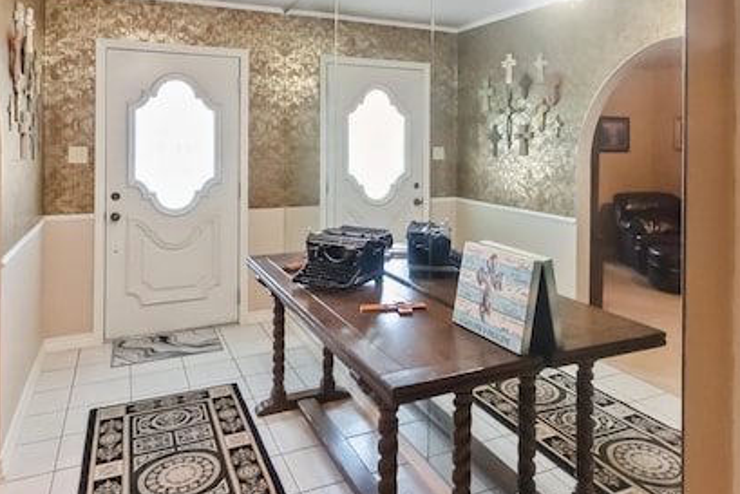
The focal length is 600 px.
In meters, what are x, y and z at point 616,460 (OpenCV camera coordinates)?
(0.75, 0.65, 1.82)

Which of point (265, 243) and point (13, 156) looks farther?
point (265, 243)

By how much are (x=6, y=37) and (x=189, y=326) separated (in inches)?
95.0

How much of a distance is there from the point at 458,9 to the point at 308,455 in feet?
7.04

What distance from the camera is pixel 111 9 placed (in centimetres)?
406

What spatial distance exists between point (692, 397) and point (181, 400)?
8.72 ft

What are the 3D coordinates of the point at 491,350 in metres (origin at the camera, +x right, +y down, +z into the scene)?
(0.35, 0.29, 1.69)

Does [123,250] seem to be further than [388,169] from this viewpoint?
Yes

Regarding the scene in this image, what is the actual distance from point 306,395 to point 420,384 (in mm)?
1926

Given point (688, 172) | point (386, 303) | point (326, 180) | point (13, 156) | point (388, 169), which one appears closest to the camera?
point (688, 172)

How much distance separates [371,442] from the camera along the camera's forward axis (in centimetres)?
286

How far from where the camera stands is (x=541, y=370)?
165cm

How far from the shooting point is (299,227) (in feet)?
15.0

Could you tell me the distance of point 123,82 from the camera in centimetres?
415

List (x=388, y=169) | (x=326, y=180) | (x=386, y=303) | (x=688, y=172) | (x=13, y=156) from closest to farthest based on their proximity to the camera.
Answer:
1. (x=688, y=172)
2. (x=386, y=303)
3. (x=13, y=156)
4. (x=388, y=169)
5. (x=326, y=180)

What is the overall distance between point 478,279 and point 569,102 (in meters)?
0.66

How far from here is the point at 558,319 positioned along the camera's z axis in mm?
1653

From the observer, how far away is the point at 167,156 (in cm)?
436

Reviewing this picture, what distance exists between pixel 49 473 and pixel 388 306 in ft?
5.50

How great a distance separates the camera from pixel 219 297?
4.62m

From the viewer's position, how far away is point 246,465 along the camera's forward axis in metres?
2.64

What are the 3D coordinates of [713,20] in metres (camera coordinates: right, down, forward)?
(0.78, -0.51, 1.30)

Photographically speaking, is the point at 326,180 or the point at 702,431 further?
the point at 326,180
